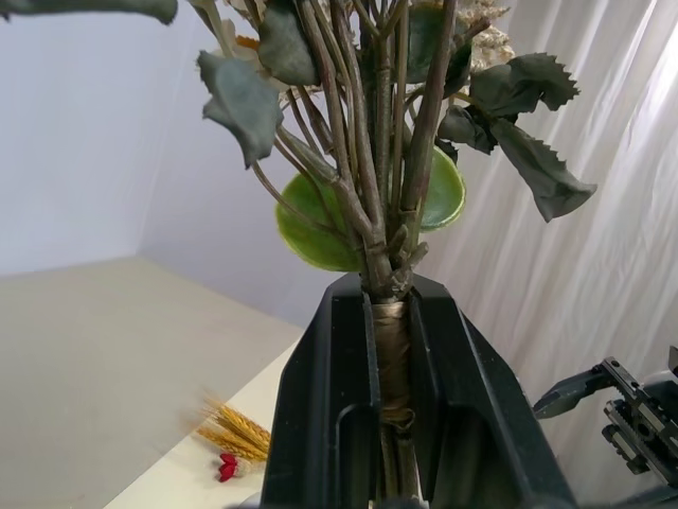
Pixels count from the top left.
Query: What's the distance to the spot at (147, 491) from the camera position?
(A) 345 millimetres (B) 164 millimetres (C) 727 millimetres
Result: A
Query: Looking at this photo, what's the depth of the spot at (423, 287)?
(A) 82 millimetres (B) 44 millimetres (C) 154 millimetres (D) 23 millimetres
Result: A
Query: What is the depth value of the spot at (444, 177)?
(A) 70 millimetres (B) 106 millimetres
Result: B
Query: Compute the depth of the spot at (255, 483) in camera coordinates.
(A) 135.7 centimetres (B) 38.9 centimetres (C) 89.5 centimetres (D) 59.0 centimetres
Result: B
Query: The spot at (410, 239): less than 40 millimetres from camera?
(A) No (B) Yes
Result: A
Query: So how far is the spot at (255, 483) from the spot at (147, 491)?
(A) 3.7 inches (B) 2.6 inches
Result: A
